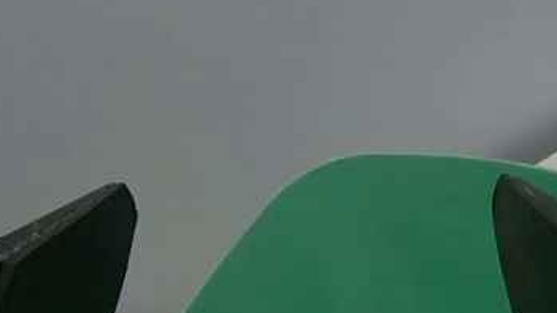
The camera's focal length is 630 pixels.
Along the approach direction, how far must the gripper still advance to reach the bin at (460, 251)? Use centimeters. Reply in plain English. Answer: The gripper's remaining advance to be level with the bin at (460, 251) is 6.6 cm.
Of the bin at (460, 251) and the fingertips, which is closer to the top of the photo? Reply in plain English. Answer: The fingertips are closer to the top edge than the bin at (460, 251).
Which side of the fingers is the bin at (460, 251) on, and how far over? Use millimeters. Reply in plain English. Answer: Centering the tool tip on the bin at (460, 251) calls for a sideways translation of 68 mm right.
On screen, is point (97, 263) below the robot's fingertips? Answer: Yes.
